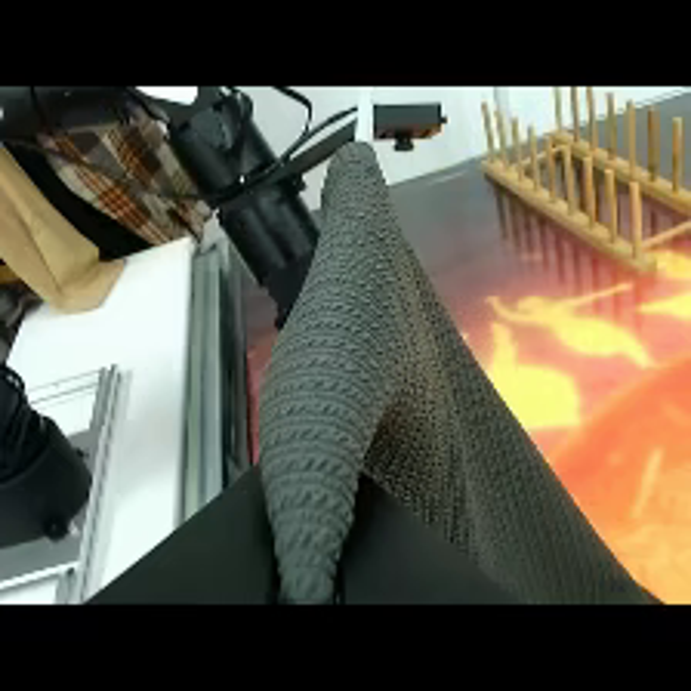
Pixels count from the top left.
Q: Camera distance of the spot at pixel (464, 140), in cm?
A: 111.1 centimeters
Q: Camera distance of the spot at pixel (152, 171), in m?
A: 1.220 meters
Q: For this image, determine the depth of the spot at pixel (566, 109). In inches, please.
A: 41.7 inches
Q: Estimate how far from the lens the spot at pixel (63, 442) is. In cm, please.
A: 71.2 centimeters
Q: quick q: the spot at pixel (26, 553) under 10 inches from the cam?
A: no
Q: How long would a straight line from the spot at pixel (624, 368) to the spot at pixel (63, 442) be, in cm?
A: 54.4 centimeters
